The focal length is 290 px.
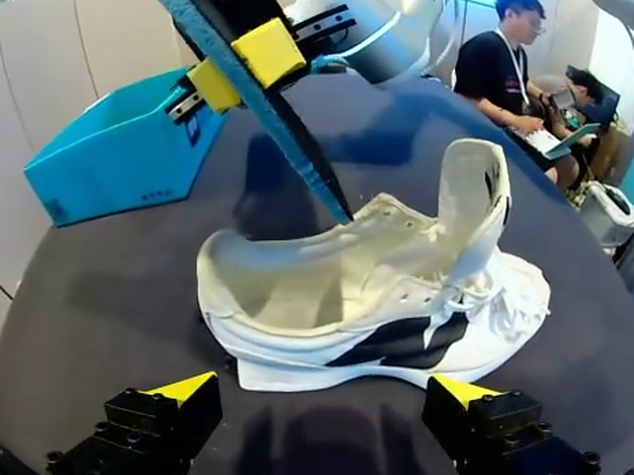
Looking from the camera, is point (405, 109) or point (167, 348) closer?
point (167, 348)

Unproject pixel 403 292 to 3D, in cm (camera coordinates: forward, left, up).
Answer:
(13.8, -4.3, -2.7)

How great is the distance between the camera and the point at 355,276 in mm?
212

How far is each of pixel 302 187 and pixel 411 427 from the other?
31.1cm

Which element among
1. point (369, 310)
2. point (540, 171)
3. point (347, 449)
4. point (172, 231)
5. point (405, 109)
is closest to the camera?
point (369, 310)

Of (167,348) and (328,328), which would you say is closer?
(328,328)

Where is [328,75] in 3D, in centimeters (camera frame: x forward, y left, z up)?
(83.1, -3.3, 52.6)

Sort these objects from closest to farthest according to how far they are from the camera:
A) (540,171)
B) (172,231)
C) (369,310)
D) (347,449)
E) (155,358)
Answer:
(369,310) < (347,449) < (155,358) < (172,231) < (540,171)

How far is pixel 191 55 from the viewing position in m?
2.087

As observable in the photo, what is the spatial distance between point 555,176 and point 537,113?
459mm

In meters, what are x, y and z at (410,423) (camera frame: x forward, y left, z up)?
(0.177, -0.071, -0.140)

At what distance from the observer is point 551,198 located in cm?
37.4

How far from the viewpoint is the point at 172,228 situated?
1.127 feet

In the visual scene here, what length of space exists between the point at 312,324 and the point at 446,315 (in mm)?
94

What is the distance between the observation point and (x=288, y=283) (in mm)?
199

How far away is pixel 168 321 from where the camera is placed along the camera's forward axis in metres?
0.249

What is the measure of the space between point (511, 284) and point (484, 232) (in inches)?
4.14

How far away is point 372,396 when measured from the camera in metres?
0.196

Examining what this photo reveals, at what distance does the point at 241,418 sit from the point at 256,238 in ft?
0.638

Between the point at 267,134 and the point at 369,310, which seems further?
the point at 267,134

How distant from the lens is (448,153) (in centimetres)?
14.4

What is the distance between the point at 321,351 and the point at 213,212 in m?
0.266

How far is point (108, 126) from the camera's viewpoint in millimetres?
531
